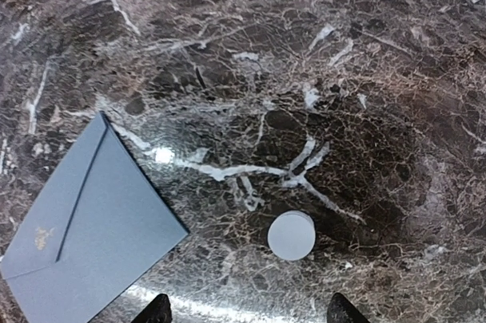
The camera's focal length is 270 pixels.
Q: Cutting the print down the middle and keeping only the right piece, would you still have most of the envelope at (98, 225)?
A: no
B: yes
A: A
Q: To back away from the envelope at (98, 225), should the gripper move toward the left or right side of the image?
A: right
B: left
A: A
